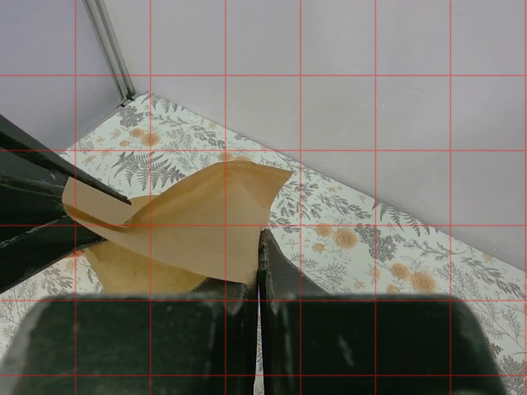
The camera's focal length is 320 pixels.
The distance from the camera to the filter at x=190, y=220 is 129 mm.
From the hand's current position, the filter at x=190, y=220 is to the left.
